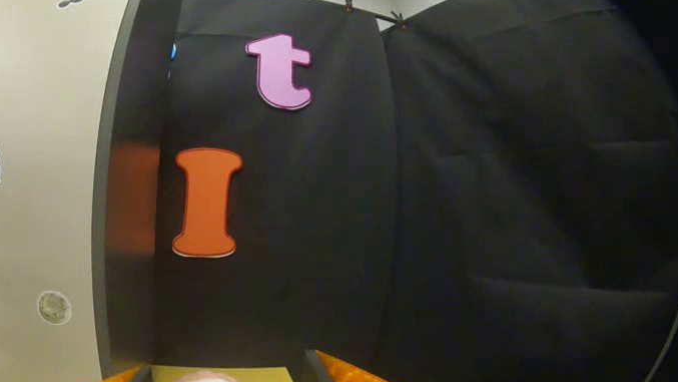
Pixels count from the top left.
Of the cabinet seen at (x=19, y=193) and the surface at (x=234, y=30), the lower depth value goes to the cabinet seen at (x=19, y=193).
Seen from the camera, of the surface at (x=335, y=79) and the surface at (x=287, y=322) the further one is the surface at (x=335, y=79).
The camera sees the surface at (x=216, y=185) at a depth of 79.7 cm.
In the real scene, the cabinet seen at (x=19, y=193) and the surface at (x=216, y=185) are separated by 58.0 cm, point to point.
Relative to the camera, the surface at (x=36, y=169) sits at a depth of 23.2 cm.
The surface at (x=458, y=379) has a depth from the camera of 75.7 cm.
